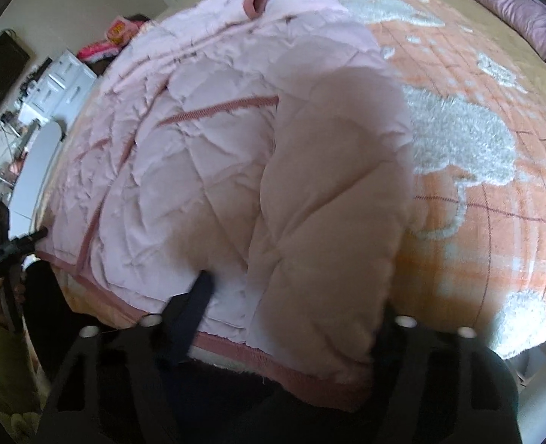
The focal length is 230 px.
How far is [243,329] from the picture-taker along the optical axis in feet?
0.368

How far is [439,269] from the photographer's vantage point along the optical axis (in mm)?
100

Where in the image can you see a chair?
(36, 172)

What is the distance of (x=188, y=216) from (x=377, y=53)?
7.39 inches

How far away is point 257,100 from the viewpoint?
15.8 centimetres

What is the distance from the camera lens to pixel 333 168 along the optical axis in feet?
0.357

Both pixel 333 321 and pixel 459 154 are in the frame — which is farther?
pixel 459 154

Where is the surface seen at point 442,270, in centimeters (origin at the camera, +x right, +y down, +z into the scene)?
(9.2, 2.7, 9.9)

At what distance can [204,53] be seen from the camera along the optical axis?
24.9cm

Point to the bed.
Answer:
[504,195]

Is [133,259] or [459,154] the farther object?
[133,259]

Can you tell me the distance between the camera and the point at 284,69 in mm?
158

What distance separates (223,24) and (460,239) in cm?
34.2

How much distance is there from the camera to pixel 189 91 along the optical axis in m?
0.209

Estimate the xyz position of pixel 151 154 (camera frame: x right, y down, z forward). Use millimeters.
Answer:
(-110, -60, 182)

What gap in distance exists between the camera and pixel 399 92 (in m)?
0.113

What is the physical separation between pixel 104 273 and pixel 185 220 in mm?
117

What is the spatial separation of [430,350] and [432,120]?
149 millimetres

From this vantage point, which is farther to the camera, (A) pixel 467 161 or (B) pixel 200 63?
(B) pixel 200 63
